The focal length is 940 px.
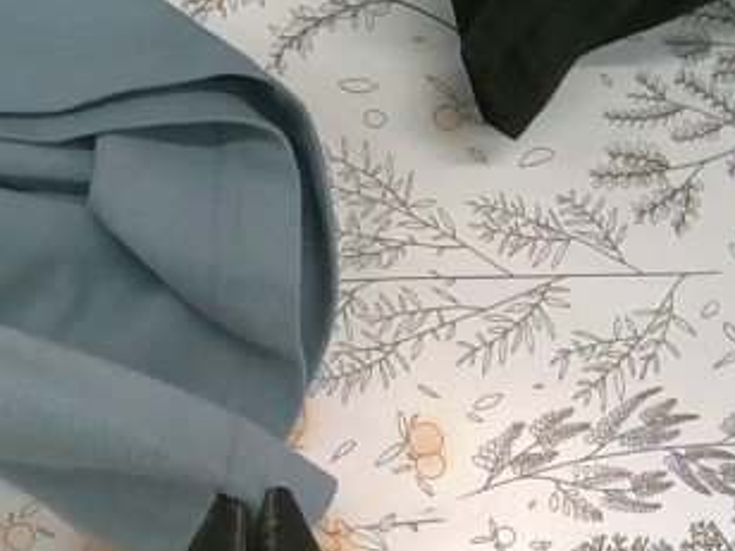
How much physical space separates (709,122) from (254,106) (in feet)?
0.476

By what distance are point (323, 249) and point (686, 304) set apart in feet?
0.379

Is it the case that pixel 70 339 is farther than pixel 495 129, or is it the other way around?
pixel 495 129

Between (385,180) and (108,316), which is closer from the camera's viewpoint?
(108,316)

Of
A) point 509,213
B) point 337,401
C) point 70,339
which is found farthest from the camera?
point 509,213

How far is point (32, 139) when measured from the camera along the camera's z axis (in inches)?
9.90

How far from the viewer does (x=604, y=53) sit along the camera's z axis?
307mm

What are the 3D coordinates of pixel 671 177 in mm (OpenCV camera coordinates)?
(92, -29, 303)

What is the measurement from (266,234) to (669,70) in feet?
0.476

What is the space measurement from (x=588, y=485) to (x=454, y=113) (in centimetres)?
11.8

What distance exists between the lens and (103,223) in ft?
0.816

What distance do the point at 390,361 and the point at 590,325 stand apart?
0.203 ft

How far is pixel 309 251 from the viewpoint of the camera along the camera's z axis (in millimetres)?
257

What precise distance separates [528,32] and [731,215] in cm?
9.8

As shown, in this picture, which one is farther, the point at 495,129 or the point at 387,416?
the point at 495,129

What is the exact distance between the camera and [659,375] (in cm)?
29.0

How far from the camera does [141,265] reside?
25.6 cm

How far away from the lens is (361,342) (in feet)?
0.905

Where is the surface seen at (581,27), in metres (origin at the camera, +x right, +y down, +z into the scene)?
(0.053, -0.061, 0.250)

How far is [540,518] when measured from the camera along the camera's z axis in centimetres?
27.5

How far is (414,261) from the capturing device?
28.3 centimetres

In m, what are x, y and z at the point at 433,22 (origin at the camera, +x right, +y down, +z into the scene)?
(0.019, -0.076, 0.299)

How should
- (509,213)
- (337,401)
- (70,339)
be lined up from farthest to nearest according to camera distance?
(509,213) → (337,401) → (70,339)
